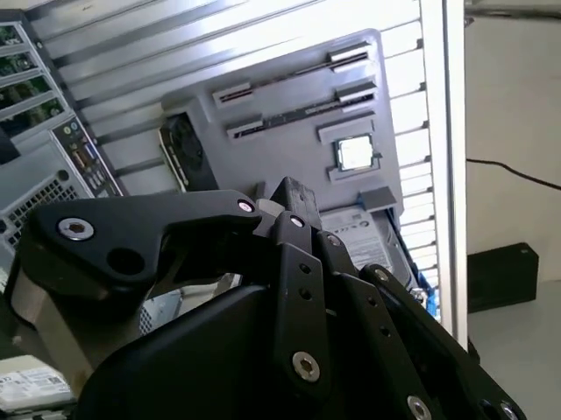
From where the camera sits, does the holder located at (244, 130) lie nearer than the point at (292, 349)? no
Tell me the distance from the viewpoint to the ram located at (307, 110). 34 centimetres
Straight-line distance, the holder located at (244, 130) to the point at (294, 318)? 28 centimetres
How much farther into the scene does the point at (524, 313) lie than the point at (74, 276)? 135 centimetres
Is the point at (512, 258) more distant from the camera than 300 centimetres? no
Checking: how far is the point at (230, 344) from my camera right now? 7 centimetres
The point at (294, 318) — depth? 7 centimetres
